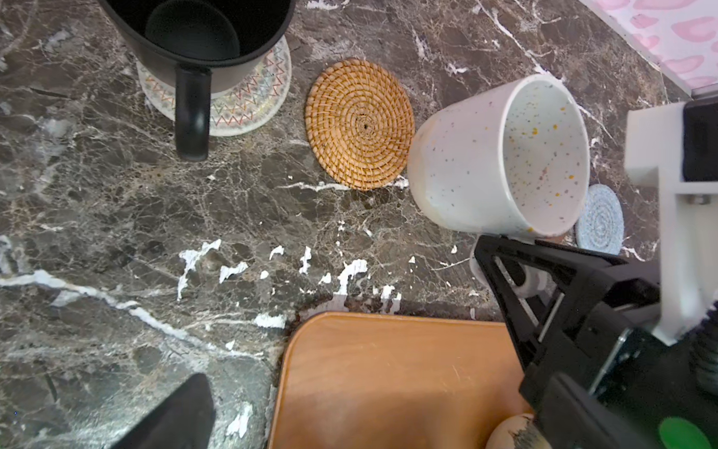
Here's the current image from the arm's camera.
[request] Could you estimate how far the point at (647, 16) is from the camera in centimeters? Just the number.
[reply] 48.8
[request] Please determine how far apart the point at (1, 264) and the point at (647, 16) are. I need it in centimeters. Just the number.
[reply] 76.9
[request] What distance is the point at (1, 264) from the camera at in centimeters? Just the number.
[reply] 21.2
